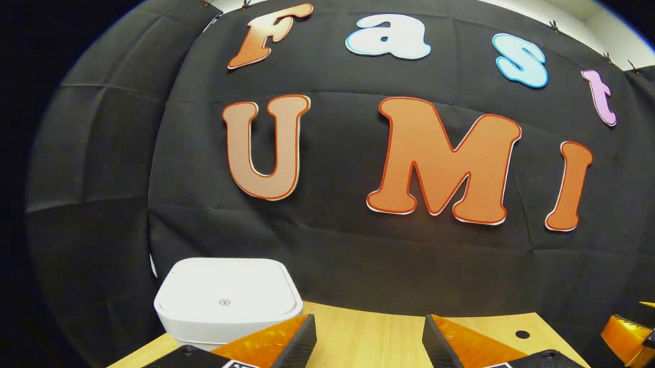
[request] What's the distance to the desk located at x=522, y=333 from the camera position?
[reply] About 0.349 meters.
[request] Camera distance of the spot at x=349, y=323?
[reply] About 0.532 meters.
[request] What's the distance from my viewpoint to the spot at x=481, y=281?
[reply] About 0.470 meters.
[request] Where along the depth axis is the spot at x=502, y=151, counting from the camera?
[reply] About 0.419 meters.
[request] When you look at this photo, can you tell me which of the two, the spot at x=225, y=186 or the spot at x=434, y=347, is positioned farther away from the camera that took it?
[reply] The spot at x=225, y=186.
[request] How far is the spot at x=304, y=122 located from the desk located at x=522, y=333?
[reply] About 0.923 meters.
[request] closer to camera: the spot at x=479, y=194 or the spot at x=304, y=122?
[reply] The spot at x=479, y=194.
